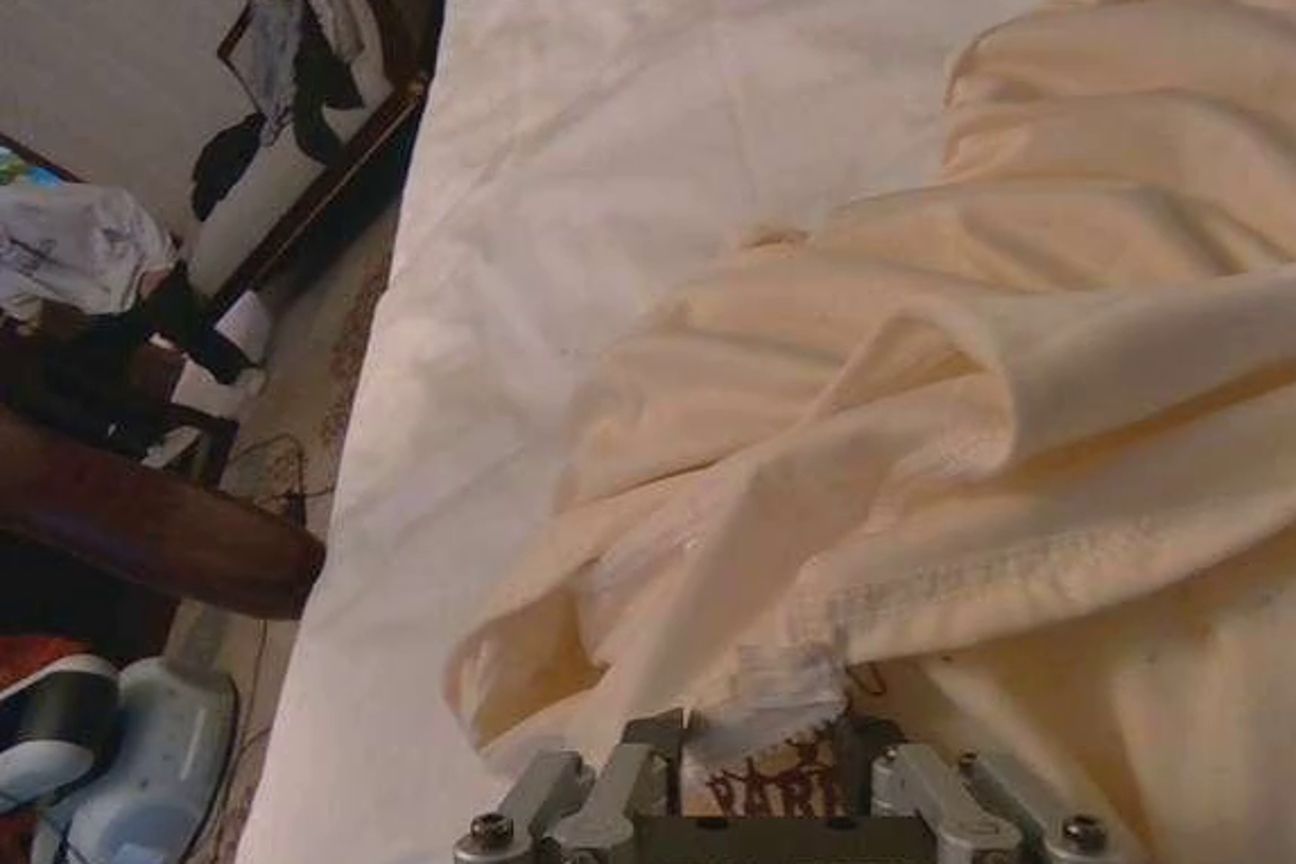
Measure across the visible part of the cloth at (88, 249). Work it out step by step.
Actual span ≈ 44.1 cm
Edge pixels: (88, 186), (88, 313)
Span in the image = 313 - 186 = 127 px
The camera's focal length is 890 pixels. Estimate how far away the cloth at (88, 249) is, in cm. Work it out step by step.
Distance = focal length × actual span / span in the image = 890 × 44.1 / 127 = 309.0 cm
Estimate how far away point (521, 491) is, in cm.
48.1
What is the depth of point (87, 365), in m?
3.179
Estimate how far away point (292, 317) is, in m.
3.525
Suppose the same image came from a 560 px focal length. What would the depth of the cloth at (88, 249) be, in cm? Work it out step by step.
Distance = focal length × actual span / span in the image = 560 × 44.1 / 127 = 194.5 cm
